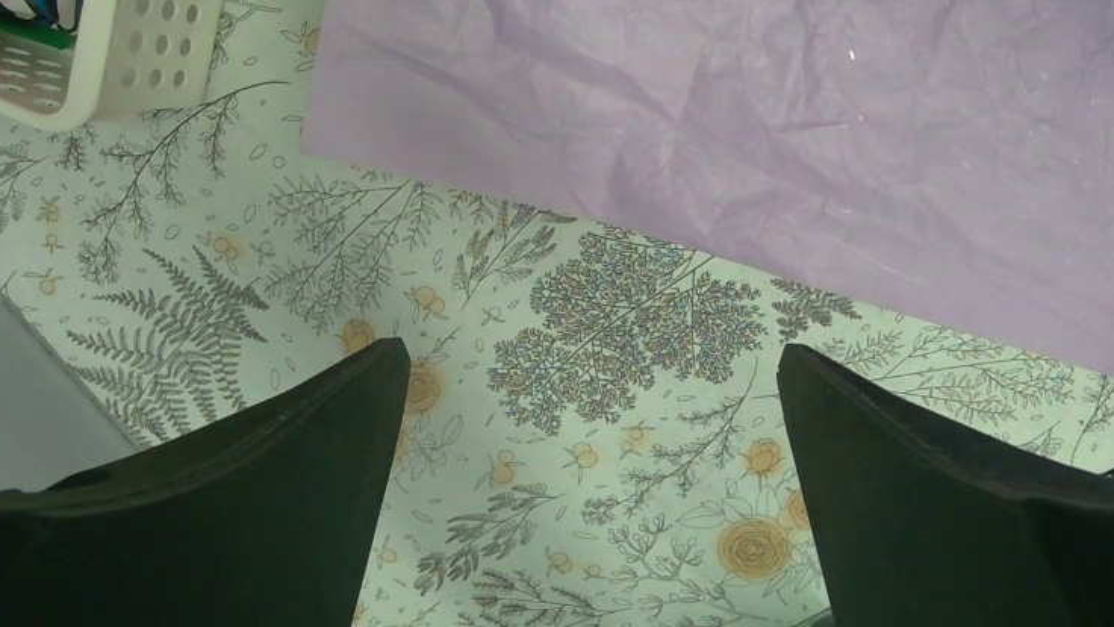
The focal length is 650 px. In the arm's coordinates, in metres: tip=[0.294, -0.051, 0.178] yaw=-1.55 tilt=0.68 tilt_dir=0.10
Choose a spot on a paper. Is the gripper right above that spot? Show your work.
Paper: pixel (889, 96)
Spot straight below the gripper: (625, 239)
Offset right in the picture ≈ 0.119 m
Offset up in the picture ≈ 0.067 m
Picture right, in the arm's axes = (cos(yaw), sin(yaw)) = (cos(-1.55), sin(-1.55)) = (0.021, -1.000)
Picture up, in the arm's axes = (-sin(yaw), cos(yaw)) = (1.000, 0.021)
Move = offset right · picture right + offset up · picture up = 0.119 · (0.021, -1.000) + 0.067 · (1.000, 0.021) = (0.069, -0.118) m
Target = tip + move = (0.294, -0.051) + (0.069, -0.118) = (0.363, -0.169) m
Length of the move = √(0.069² + (-0.118)²) = 0.137 m
Lined up (within 0.02 m)? 0.137 ≥ 0.02, so no
